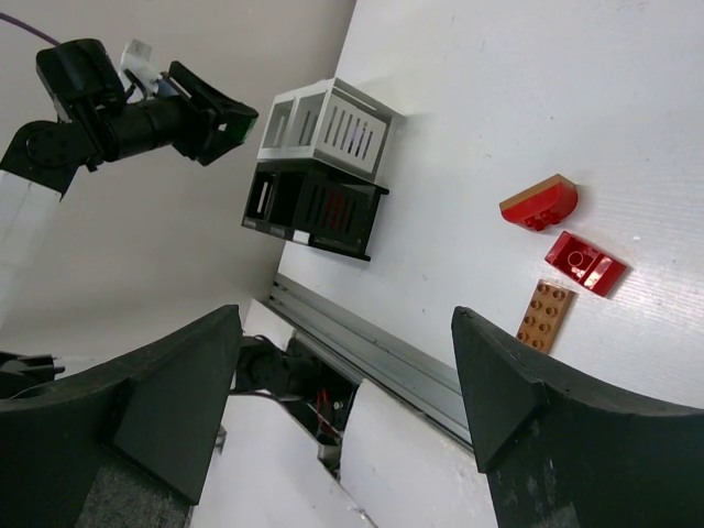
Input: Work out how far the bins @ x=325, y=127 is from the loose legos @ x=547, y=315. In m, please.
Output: 0.350 m
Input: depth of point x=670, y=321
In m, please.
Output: 0.317 m
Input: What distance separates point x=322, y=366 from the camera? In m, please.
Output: 0.639 m
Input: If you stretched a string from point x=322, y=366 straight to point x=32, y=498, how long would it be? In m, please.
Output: 0.591 m
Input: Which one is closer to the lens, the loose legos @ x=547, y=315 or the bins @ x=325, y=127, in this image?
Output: the loose legos
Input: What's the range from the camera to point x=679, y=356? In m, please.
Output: 0.308 m
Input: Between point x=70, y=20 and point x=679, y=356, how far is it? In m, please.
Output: 0.866 m
